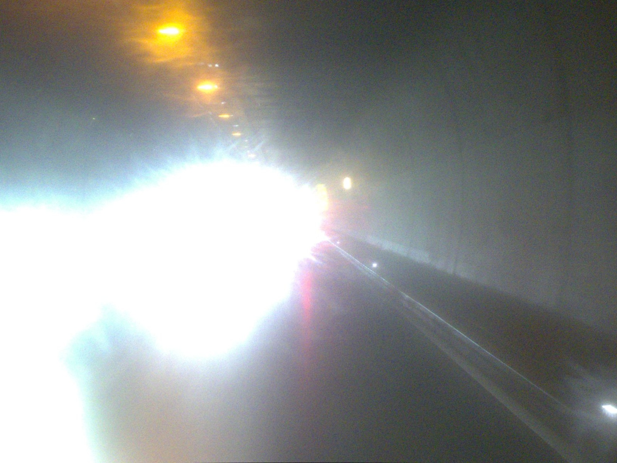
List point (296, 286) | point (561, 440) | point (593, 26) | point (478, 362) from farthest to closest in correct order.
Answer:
1. point (296, 286)
2. point (593, 26)
3. point (478, 362)
4. point (561, 440)

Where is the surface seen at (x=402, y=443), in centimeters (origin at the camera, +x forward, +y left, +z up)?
(867, -62, -138)

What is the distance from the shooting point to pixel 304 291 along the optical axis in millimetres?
36412

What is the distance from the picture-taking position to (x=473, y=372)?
12.8 meters

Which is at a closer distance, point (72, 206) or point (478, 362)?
point (478, 362)

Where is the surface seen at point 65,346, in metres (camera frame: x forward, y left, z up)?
(15.07, 2.77, -1.31)

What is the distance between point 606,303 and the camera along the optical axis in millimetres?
14714

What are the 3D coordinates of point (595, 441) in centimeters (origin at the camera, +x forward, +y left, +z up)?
(854, -185, -135)

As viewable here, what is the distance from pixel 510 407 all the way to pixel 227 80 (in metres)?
25.8

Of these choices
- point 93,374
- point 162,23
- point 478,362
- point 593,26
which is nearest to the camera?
point 93,374

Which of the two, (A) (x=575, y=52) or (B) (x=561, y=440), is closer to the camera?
(B) (x=561, y=440)

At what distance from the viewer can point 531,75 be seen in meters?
18.9

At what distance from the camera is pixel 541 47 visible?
17.8 m

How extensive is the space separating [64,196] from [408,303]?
322 inches

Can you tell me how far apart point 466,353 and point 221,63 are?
1771cm

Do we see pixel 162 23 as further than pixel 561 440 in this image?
Yes

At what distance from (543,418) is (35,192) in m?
7.35

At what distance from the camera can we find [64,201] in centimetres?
1516

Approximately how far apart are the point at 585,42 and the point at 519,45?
394cm

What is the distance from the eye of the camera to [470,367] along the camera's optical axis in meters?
13.2

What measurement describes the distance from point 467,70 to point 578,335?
36.2ft

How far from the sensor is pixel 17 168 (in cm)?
1495

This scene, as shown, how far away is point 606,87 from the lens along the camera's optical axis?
14625 mm
